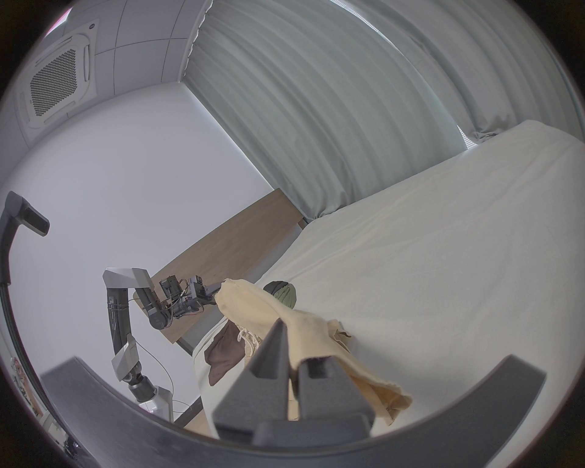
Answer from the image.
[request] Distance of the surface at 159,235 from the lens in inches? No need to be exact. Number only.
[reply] 36
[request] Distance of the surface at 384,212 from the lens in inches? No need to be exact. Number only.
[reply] 27
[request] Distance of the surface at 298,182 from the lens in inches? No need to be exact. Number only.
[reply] 55
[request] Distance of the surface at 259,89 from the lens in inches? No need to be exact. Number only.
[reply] 40
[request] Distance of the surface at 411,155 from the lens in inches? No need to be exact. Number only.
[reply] 31
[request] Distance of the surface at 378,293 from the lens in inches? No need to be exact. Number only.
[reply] 14
